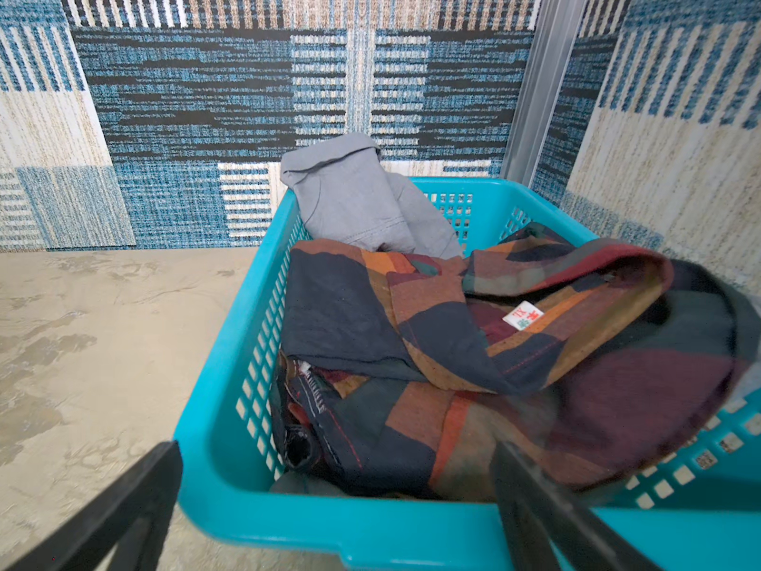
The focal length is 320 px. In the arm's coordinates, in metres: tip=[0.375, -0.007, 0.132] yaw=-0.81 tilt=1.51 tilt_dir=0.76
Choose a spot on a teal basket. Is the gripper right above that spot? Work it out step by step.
Teal basket: at (329, 528)
Spot straight below the gripper: (332, 492)
Offset right in the image ~ -0.001 m
Offset up in the image ~ -0.009 m
Image right, in the arm's axes = (cos(yaw), sin(yaw)) = (cos(-0.81), sin(-0.81)) = (0.689, -0.724)
Image up, in the arm's axes = (-sin(yaw), cos(yaw)) = (0.724, 0.689)
Move = offset right * image right + offset up * image up = -0.001 * (0.689, -0.724) + (-0.009) * (0.724, 0.689) = (-0.007, -0.005) m
Target = tip + move = (0.375, -0.007) + (-0.007, -0.005) = (0.368, -0.012) m
Length of the move = sqrt((-0.007)**2 + (-0.005)**2) = 0.009 m
Lined up (within 0.02 m)? 0.009 < 0.02, so yes
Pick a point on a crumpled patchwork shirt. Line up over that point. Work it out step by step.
Crumpled patchwork shirt: at (502, 356)
Spot straight below the gripper: (332, 492)
Offset right in the image ~ 0.093 m
Offset up in the image ~ 0.076 m
Image right, in the arm's axes = (cos(yaw), sin(yaw)) = (cos(-0.81), sin(-0.81)) = (0.689, -0.724)
Image up, in the arm's axes = (-sin(yaw), cos(yaw)) = (0.724, 0.689)
Move = offset right * image right + offset up * image up = 0.093 * (0.689, -0.724) + 0.076 * (0.724, 0.689) = (0.119, -0.015) m
Target = tip + move = (0.375, -0.007) + (0.119, -0.015) = (0.494, -0.022) m
Length of the move = sqrt(0.119**2 + (-0.015)**2) = 0.120 m
Already lined up (within 0.02 m)? 0.120 >= 0.02, so no
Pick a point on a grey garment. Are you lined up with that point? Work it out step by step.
Grey garment: at (359, 202)
Spot straight below the gripper: (332, 492)
Offset right in the image ~ 0.029 m
Offset up in the image ~ 0.282 m
Image right, in the arm's axes = (cos(yaw), sin(yaw)) = (cos(-0.81), sin(-0.81)) = (0.689, -0.724)
Image up, in the arm's axes = (-sin(yaw), cos(yaw)) = (0.724, 0.689)
Move = offset right * image right + offset up * image up = 0.029 * (0.689, -0.724) + 0.282 * (0.724, 0.689) = (0.224, 0.173) m
Target = tip + move = (0.375, -0.007) + (0.224, 0.173) = (0.599, 0.166) m
Length of the move = sqrt(0.224**2 + 0.173**2) = 0.283 m
Lined up (within 0.02 m)? 0.283 >= 0.02, so no
